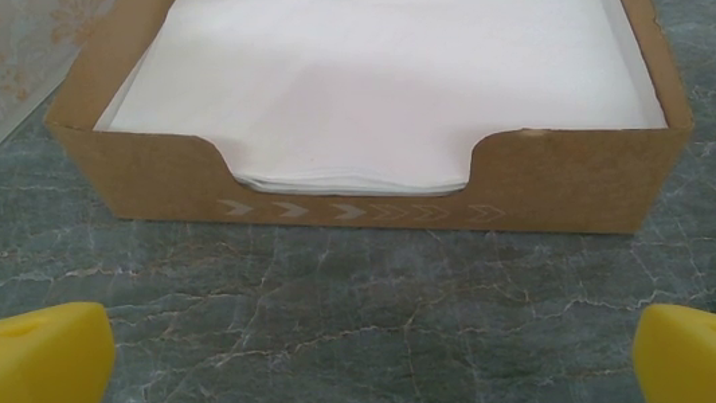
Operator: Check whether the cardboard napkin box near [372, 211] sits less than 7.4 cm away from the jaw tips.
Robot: no
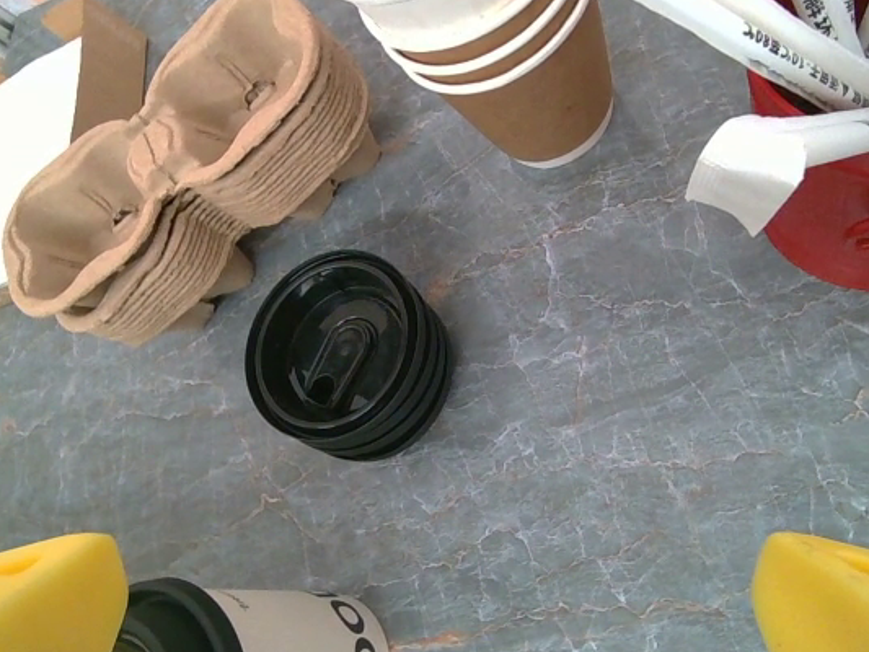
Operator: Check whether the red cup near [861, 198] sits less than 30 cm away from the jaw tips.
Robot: yes
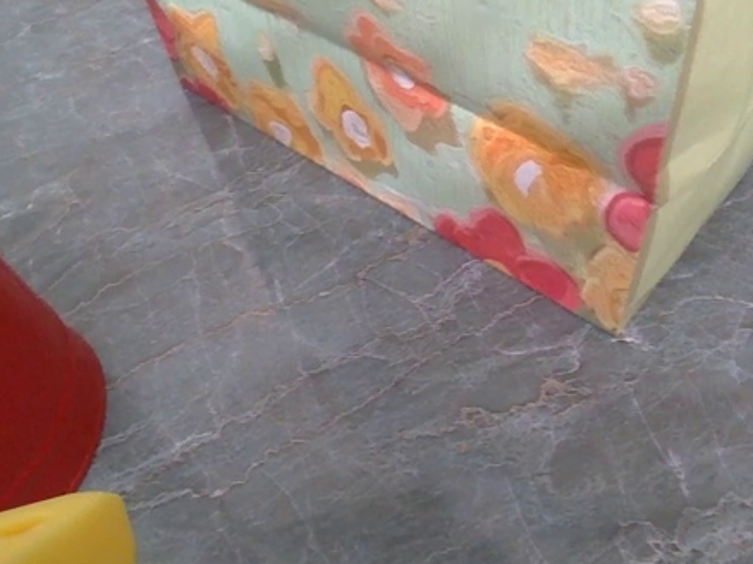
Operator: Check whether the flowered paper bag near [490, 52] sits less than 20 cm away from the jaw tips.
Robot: yes
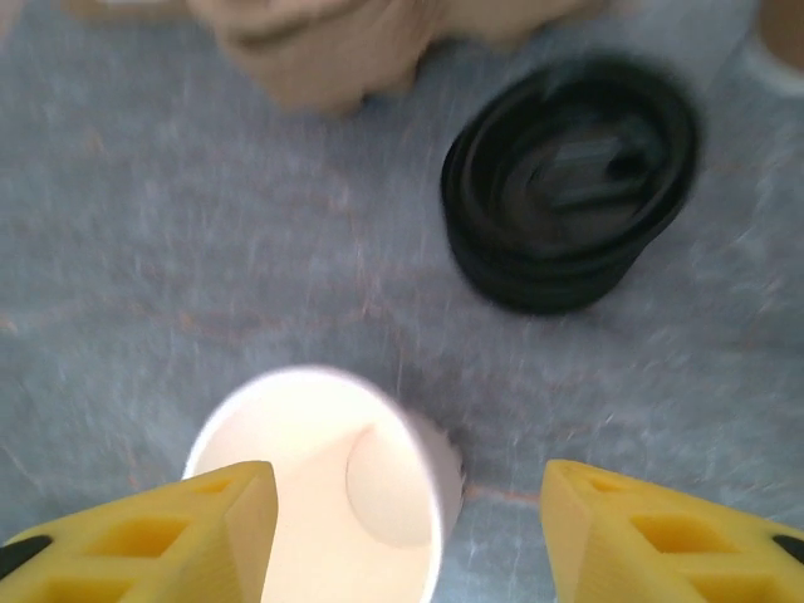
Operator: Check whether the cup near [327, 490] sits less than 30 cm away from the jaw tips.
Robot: yes
